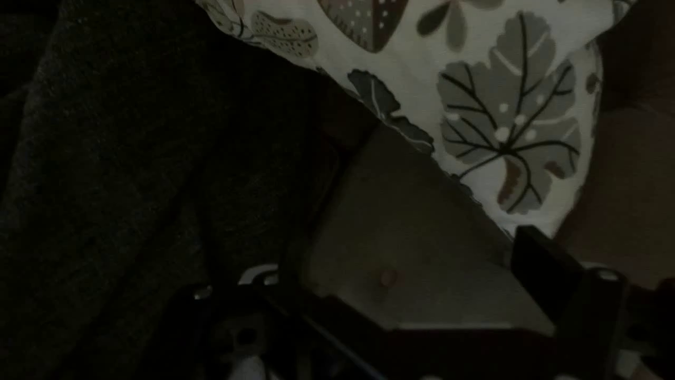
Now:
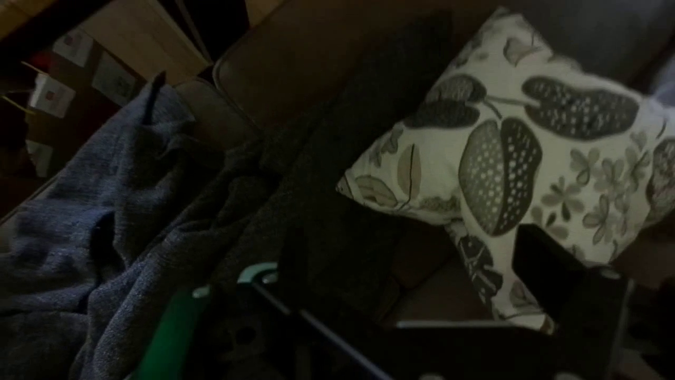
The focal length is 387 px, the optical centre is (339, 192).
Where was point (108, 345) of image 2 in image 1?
out of view
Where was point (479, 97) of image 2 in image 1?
out of view
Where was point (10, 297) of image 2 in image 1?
out of view
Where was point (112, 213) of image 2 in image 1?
out of view
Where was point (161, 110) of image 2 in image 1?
out of view
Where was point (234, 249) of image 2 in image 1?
[18, 145]
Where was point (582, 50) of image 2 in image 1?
out of view
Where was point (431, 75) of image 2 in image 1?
out of view
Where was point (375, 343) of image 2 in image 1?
on the gripper
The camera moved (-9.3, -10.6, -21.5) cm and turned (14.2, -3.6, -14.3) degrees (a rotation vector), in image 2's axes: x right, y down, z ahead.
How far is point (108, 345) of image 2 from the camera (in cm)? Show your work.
In image 1: out of view, so can't triangulate
Estimated depth: about 52.7 cm
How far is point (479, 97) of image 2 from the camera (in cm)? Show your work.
In image 1: out of view, so can't triangulate
Estimated depth: about 49.5 cm
